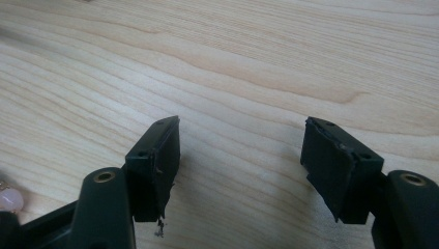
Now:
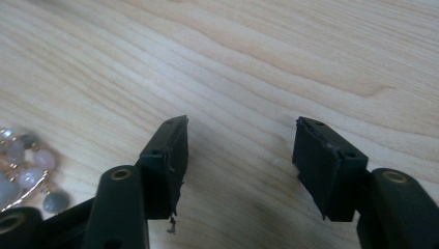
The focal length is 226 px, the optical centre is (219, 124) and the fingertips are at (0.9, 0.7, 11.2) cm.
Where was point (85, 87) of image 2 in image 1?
[60, 119]
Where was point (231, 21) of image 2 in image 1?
[206, 46]
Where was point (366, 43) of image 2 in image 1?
[335, 55]
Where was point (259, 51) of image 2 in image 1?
[235, 70]
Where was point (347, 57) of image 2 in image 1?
[320, 69]
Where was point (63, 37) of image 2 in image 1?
[39, 73]
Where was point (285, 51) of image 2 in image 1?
[260, 68]
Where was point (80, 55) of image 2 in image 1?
[56, 88]
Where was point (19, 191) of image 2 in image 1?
out of view
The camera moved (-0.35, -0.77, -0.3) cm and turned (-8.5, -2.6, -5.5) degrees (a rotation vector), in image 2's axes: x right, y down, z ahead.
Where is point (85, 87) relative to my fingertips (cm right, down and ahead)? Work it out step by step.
Same point in image 1: (60, 119)
Lens distortion: small
Without the rotation = (60, 119) rotated by (8.5, 2.6, 5.5) degrees = (75, 71)
Parallax in y = 71 - 87 = -16 px
Pixels from centre = 71 - 124 = -53 px
Depth = (focal length · move down - pixels from centre · move ahead) / parallax = (226 · (-0.77) - (-53) · (-0.3)) / (-16) = (-174.02 - 15.9) / (-16) = -189.92 / (-16) = 11.9 cm
Right of the camera = (x - centre x) · depth / focal length = (85 - 219) · 11.9 / 226 = -7.1 cm
Down from the camera = (y - centre y) · depth / focal length = (87 - 124) · 11.9 / 226 = -1.9 cm
From the fingertips = (right, down, depth) - fingertips = (-7.1, -1.9, 11.9) - (0.9, 0.7, 11.2) = (-8.0, -2.6, 0.7) cm
Between the fingers? no
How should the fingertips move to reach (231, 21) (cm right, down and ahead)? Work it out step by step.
Same point in image 1: (206, 46)
Lens distortion: small
Without the rotation = (206, 46) rotated by (8.5, 2.6, 5.5) degrees = (225, 6)
Parallax in y = 6 - 21 = -15 px
Pixels from centre = 6 - 124 = -118 px
Depth = (focal length · move down - pixels from centre · move ahead) / parallax = (226 · (-0.77) - (-118) · (-0.3)) / (-15) = (-174.02 - 35.4) / (-15) = -209.42 / (-15) = 14.0 cm
Right of the camera = (x - centre x) · depth / focal length = (231 - 219) · 14.0 / 226 = 0.7 cm
Down from the camera = (y - centre y) · depth / focal length = (21 - 124) · 14.0 / 226 = -6.4 cm
From the fingertips = (right, down, depth) - fingertips = (0.7, -6.4, 14.0) - (0.9, 0.7, 11.2) = (-0.2, -7.1, 2.8) cm
Between the fingers? no
